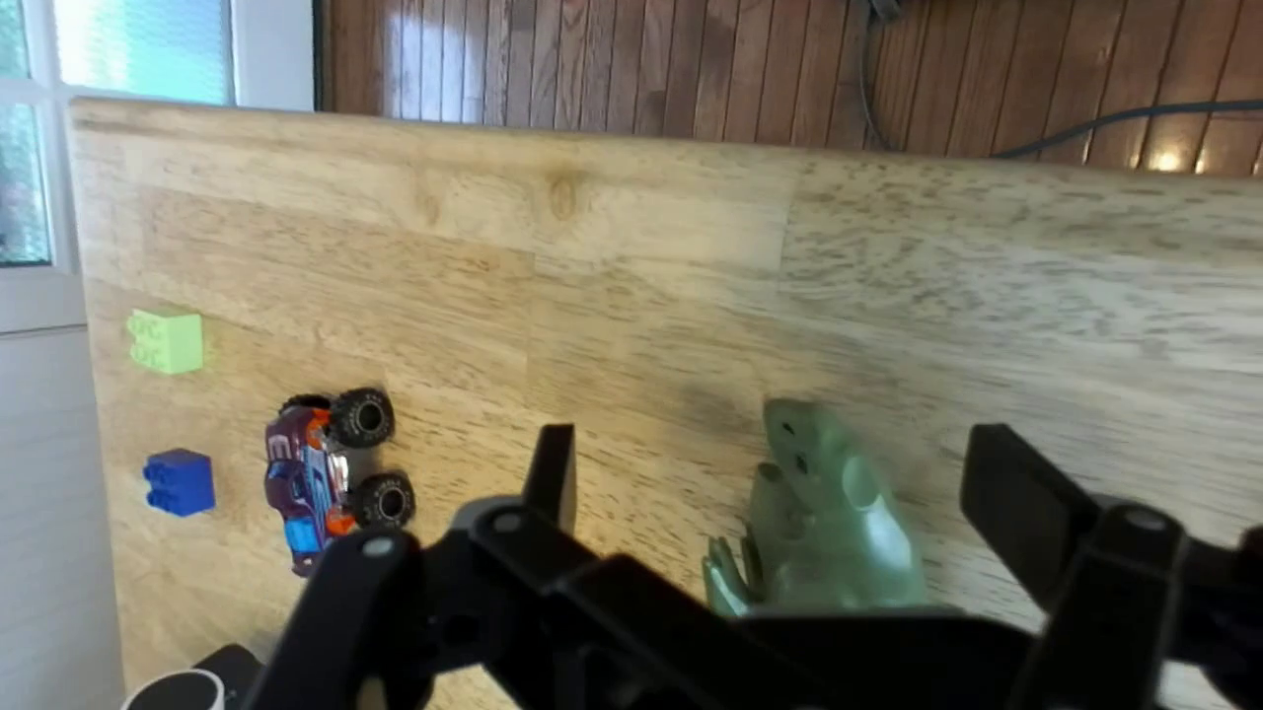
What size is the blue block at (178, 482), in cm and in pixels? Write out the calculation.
Physical size: about 3.9 cm
Edges: (175, 450), (182, 515)
Size in pixels = sqrt((182 - 175)^2 + (515 - 450)^2) = 65 px
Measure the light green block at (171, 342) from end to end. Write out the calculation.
Physical size: about 3.7 cm
Edges: (133, 340), (202, 345)
Size in pixels = sqrt((202 - 133)^2 + (345 - 340)^2) = 69 px
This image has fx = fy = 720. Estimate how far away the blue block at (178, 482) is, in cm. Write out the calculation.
Distance = focal length * physical size / size in pixels = 720 * 3.9 / 65 = 43.2 cm
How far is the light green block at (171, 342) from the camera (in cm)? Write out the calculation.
Distance = focal length * physical size / size in pixels = 720 * 3.7 / 69 = 38.6 cm
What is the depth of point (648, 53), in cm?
124.2
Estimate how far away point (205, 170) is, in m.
0.38
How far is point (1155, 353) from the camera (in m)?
0.18
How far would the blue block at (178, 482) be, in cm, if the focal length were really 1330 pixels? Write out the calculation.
Distance = focal length * physical size / size in pixels = 1330 * 3.9 / 65 = 79.8 cm
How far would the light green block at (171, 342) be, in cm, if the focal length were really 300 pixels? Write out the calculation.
Distance = focal length * physical size / size in pixels = 300 * 3.7 / 69 = 16.1 cm
